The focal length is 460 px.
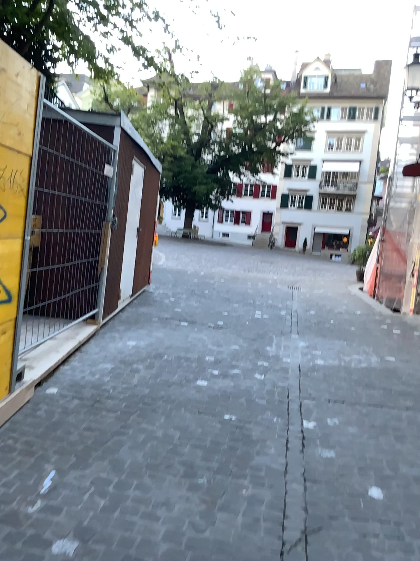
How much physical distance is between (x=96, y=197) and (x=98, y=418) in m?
2.32

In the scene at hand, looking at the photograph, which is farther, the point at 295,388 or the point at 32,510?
the point at 295,388

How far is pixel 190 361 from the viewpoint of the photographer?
4520 mm

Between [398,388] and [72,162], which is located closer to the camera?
[72,162]

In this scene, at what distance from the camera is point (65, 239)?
154 inches

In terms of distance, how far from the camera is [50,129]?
3277mm

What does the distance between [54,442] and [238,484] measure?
3.52 ft

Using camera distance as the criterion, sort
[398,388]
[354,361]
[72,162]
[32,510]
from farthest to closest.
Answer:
[354,361] → [398,388] → [72,162] → [32,510]

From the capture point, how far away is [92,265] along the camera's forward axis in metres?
4.75

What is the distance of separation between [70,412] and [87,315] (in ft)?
5.83

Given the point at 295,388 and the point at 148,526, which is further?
the point at 295,388

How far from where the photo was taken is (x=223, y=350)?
16.2ft

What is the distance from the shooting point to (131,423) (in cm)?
308

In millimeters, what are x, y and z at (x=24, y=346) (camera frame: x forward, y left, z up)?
(3162, 1260, -489)

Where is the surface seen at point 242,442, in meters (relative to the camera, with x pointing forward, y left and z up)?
(2.96, -0.21, -1.07)

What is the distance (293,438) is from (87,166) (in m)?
2.86

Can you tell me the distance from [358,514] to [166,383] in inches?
76.1

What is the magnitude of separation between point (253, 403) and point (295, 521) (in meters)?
1.43

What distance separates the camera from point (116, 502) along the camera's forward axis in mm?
2193

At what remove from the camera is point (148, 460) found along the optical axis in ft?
8.59

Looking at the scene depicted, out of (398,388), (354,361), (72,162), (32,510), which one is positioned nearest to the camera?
(32,510)

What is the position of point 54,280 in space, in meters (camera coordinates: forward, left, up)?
(3.80, 1.26, -0.05)

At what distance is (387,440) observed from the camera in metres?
3.17
